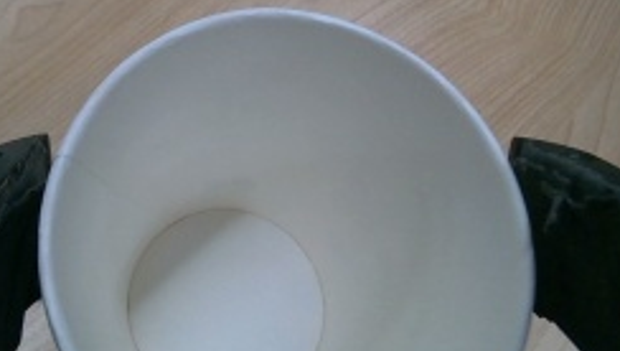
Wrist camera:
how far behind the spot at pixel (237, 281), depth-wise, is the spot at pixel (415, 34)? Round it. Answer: About 6 cm further away.
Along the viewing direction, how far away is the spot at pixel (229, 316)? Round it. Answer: 14 cm, roughly.
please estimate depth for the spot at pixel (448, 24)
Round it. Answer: Estimated at 21 cm.
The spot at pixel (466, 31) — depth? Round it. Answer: Depth: 21 cm.
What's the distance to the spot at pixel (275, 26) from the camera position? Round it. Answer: I'd say 8 cm.
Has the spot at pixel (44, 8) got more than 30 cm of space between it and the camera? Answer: no
